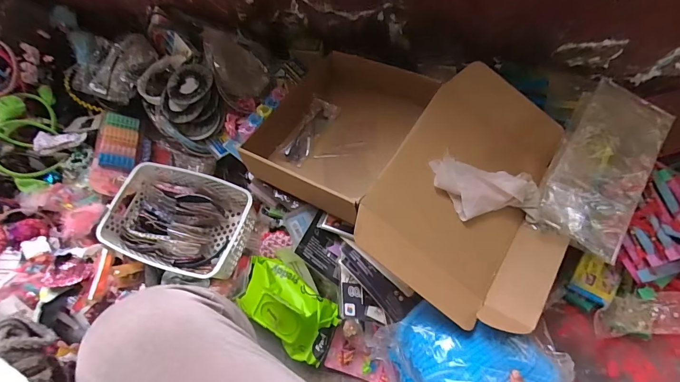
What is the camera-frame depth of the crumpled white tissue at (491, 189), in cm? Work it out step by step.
Opposite edges: (433, 182), (539, 206)
Actual span parallel to the image plane ≈ 18.5 cm
Apparent span = √((539 - 433)² + (206 - 182)²) = 109 px
Focal length ≈ 360 px
Distance from the camera = focal length × actual span / apparent span = 360 × 18.5 / 109 = 61.1 cm
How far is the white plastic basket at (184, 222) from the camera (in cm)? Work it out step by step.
Opposite edges: (113, 197), (247, 241)
Actual span parallel to the image plane ≈ 30.1 cm
Apparent span = √((247 - 113)² + (241 - 197)²) = 141 px
Distance from the camera = focal length × actual span / apparent span = 360 × 30.1 / 141 = 76.9 cm
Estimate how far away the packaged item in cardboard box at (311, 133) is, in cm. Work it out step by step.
Opposite edges: (329, 102), (286, 162)
Actual span parallel to the image plane ≈ 15.3 cm
Apparent span = √((329 - 286)² + (162 - 102)²) = 74 px
Distance from the camera = focal length × actual span / apparent span = 360 × 15.3 / 74 = 74.4 cm
